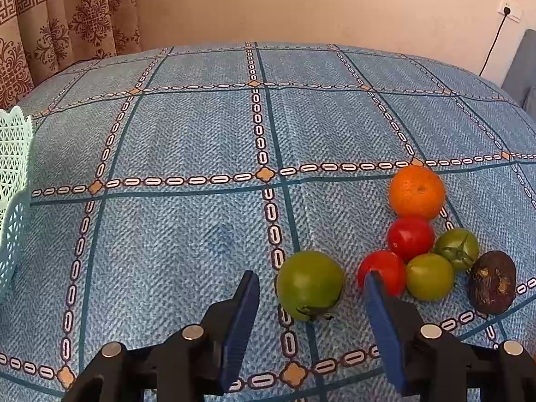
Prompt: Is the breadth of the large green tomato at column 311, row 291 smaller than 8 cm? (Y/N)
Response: Y

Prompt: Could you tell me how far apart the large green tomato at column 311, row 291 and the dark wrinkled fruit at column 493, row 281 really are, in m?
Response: My estimate is 0.112 m.

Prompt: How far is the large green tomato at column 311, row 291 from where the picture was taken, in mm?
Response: 118 mm, roughly.

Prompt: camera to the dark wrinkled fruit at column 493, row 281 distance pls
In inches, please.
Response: The camera is 5.5 in from the dark wrinkled fruit at column 493, row 281.

